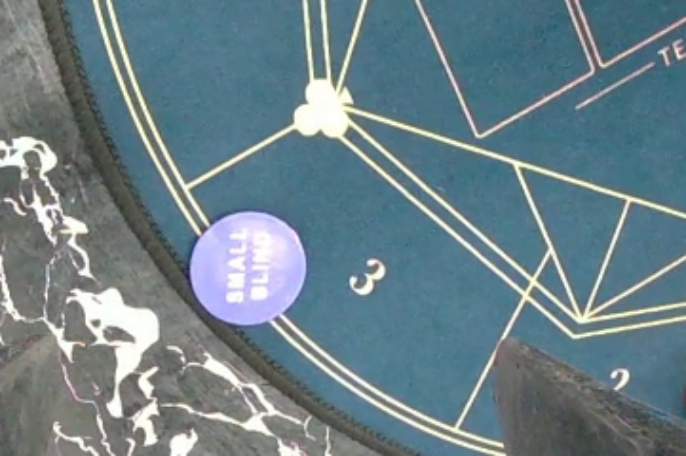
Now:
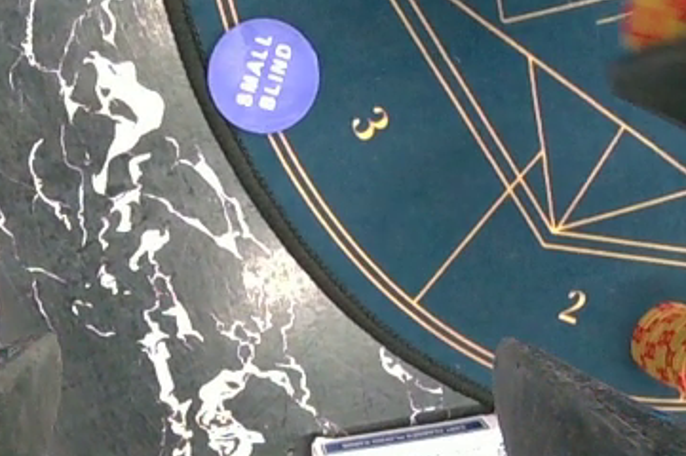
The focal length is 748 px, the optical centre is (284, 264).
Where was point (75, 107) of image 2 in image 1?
[70, 346]
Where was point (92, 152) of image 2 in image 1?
[99, 382]
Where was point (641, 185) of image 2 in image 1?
[661, 249]
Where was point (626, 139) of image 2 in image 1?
[634, 211]
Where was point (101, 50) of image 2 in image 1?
[81, 286]
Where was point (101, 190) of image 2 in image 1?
[118, 414]
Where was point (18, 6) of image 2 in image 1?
out of view
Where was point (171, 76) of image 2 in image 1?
[156, 291]
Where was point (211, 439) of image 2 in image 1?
out of view
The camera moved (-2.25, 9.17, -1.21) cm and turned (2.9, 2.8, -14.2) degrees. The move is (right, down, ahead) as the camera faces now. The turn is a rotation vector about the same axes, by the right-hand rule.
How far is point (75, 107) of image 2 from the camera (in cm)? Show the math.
Same point in image 1: (70, 346)
Lens distortion: small
Corrected for the turn = (70, 346) rotated by (-2.9, -2.8, 14.2) degrees = (10, 325)
Shift in y = 325 − 107 = 218 px
Pixels from centre = 325 − 264 = 61 px
Depth = (focal length × move down − pixels from centre × move ahead) / shift = (748 × 9.17 − 61 × (-1.21)) / 218 = (6859.16 − (-73.81)) / 218 = 6932.97 / 218 = 31.8 cm
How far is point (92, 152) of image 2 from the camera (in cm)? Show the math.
Same point in image 1: (99, 382)
Lens distortion: small
Corrected for the turn = (99, 382) rotated by (-2.9, -2.8, 14.2) degrees = (30, 368)
Shift in y = 368 − 152 = 216 px
Pixels from centre = 368 − 264 = 104 px
Depth = (focal length × move down − pixels from centre × move ahead) / shift = (748 × 9.17 − 104 × (-1.21)) / 216 = (6859.16 − (-125.84)) / 216 = 6985 / 216 = 32.3 cm
